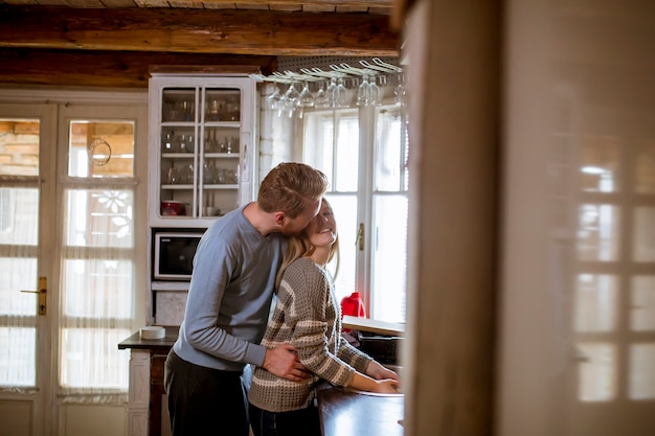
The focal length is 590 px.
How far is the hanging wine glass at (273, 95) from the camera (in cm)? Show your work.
Edges: (275, 83), (272, 109)
Physical span ~ 15.7 cm
Span in the image = sqrt((275 - 272)**2 + (109 - 83)**2) = 26 px
Depth = focal length * physical span / span in the image = 590 * 15.7 / 26 = 356.3 cm
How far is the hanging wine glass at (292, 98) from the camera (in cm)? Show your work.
Edges: (292, 83), (291, 117)
Physical span ~ 20.3 cm
Span in the image = sqrt((292 - 291)**2 + (117 - 83)**2) = 34 px
Depth = focal length * physical span / span in the image = 590 * 20.3 / 34 = 352.3 cm
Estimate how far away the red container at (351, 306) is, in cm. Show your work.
Edges: (356, 291), (356, 317)
Physical span ~ 16.5 cm
Span in the image = 317 - 291 = 26 px
Depth = focal length * physical span / span in the image = 590 * 16.5 / 26 = 374.4 cm
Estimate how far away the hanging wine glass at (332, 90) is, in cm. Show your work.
Edges: (332, 77), (330, 107)
Physical span ~ 17.4 cm
Span in the image = sqrt((332 - 330)**2 + (107 - 77)**2) = 30 px
Depth = focal length * physical span / span in the image = 590 * 17.4 / 30 = 342.2 cm
